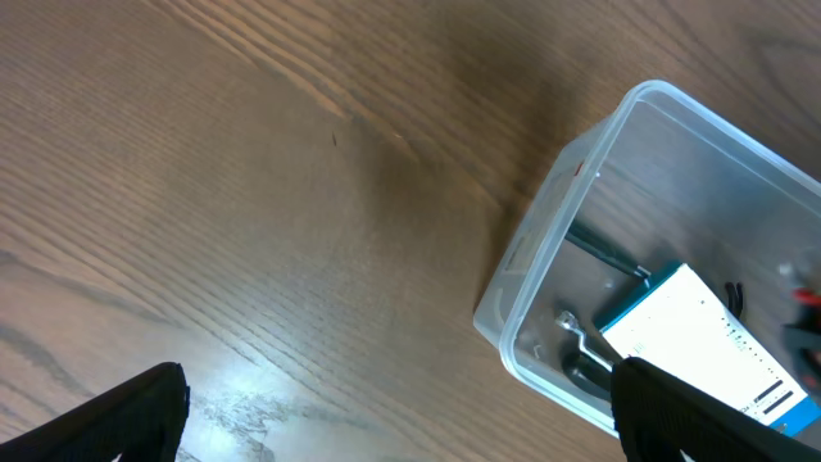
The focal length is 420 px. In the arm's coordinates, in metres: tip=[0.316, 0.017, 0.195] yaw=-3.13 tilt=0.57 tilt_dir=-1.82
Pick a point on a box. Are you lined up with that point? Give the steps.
Box: at (668, 181)
Spot straight below the gripper: (363, 304)
Offset right in the image ≈ 0.248 m
Offset up in the image ≈ 0.100 m
Image right, in the arm's axes = (cos(yaw), sin(yaw)) = (cos(-3.13), sin(-3.13)) = (-1.000, -0.012)
Image up, in the arm's axes = (-sin(yaw), cos(yaw)) = (0.012, -1.000)
Move = offset right × image right + offset up × image up = 0.248 × (-1.000, -0.012) + 0.100 × (0.012, -1.000) = (-0.247, -0.103) m
Target = tip + move = (0.316, 0.017) + (-0.247, -0.103) = (0.069, -0.086) m
Distance to move = √((-0.247)² + (-0.103)²) = 0.268 m
Lined up (within 0.02 m)? 0.268 ≥ 0.02, so no
